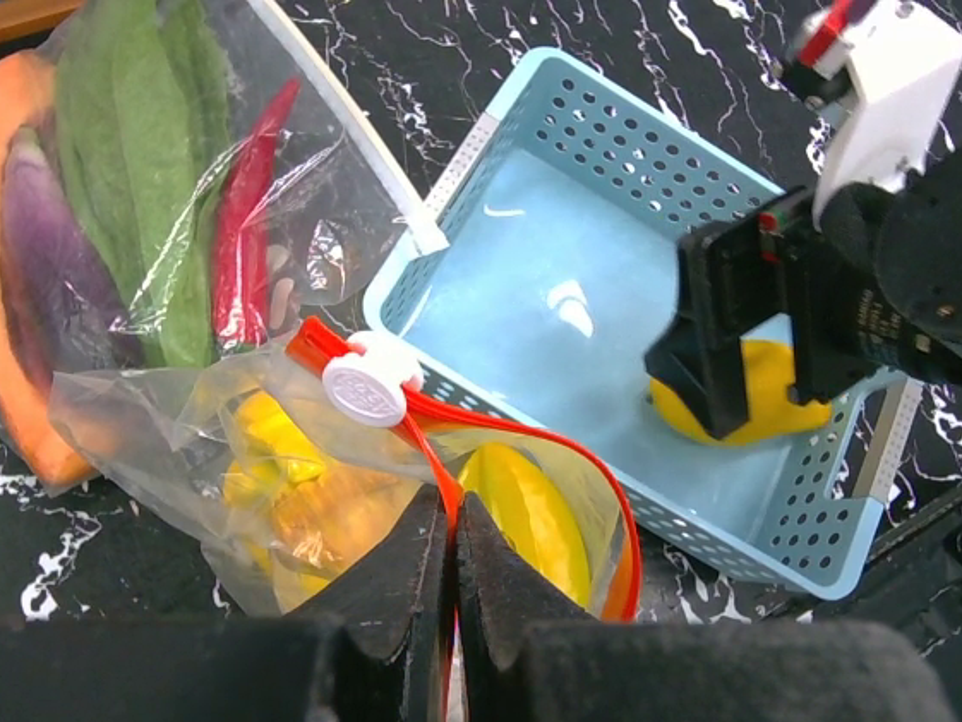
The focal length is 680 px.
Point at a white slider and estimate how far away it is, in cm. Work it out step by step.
Location: (366, 378)
Endpoints: (343, 355), (405, 401)
Size in the image = sqrt((405 - 343)**2 + (401 - 355)**2) = 77 px
True size ~ 1.3 cm
Distance = focal length * true size / size in the image = 680 * 1.3 / 77 = 11.5 cm
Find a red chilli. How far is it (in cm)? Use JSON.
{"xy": [240, 282], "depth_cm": 35.9}
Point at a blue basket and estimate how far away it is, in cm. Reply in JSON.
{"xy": [568, 196], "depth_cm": 46.0}
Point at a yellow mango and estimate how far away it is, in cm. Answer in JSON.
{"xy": [770, 361], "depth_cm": 40.2}
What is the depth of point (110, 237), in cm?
35.7
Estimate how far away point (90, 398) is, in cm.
30.6
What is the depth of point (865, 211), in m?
0.253
